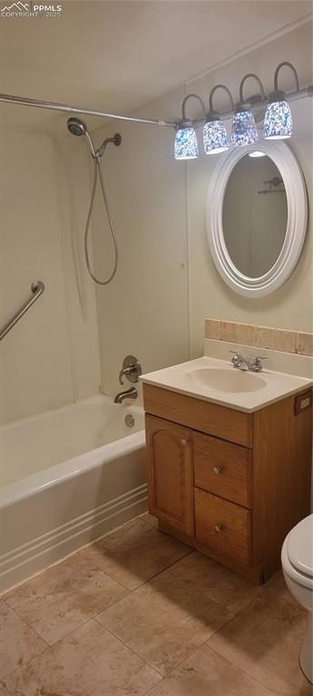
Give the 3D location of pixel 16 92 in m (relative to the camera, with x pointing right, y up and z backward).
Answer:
(-0.65, 1.18, -2.17)

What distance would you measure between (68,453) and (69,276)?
1094mm

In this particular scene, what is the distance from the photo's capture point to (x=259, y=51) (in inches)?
73.6

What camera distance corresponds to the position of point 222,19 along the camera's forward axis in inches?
63.8

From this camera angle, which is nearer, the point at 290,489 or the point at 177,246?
the point at 290,489

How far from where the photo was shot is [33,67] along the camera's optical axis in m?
1.89

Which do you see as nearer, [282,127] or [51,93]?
[282,127]

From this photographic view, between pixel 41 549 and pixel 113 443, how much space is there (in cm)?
57

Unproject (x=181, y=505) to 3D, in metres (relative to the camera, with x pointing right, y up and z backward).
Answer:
(0.11, -0.68, -2.02)

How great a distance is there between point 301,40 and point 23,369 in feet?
7.03

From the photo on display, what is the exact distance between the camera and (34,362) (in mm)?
2865

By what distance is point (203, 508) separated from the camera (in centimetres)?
193

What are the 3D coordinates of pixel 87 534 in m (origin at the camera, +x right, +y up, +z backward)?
(-0.32, -0.86, -2.16)

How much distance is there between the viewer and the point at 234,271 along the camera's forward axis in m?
2.14

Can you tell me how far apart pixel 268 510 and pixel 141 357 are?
4.15 ft

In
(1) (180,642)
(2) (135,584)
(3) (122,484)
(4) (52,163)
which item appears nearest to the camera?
(1) (180,642)

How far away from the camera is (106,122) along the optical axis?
8.70 feet

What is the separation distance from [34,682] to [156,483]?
871 mm

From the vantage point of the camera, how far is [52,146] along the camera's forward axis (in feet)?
8.93

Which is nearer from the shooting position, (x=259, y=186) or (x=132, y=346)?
(x=259, y=186)

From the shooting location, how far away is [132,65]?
1.93 m

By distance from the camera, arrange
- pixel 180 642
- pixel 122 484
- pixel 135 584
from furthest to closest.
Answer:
pixel 122 484 → pixel 135 584 → pixel 180 642

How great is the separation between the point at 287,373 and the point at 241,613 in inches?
37.2
